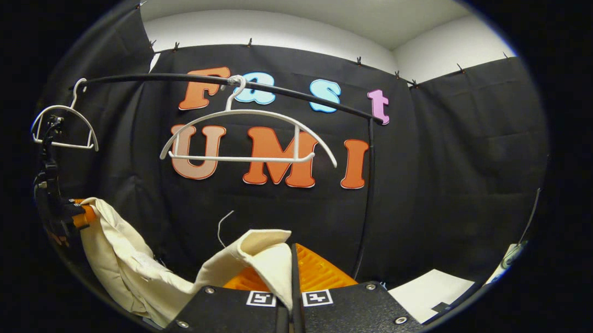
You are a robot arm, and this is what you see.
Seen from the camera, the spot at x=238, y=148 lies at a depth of 916 mm.
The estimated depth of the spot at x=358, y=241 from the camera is 977 mm.
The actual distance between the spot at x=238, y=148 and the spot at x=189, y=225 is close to 598 mm.
